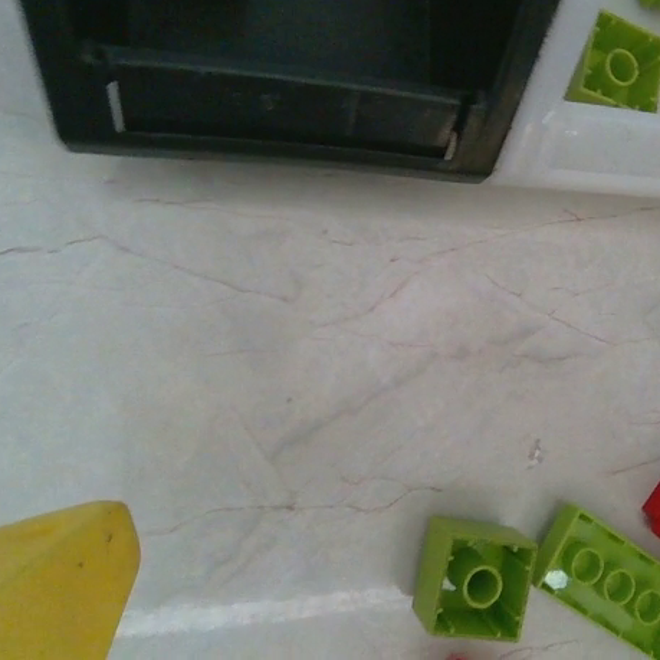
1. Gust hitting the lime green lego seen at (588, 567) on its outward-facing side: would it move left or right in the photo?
Left.
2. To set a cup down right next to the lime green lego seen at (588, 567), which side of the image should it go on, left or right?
Right.
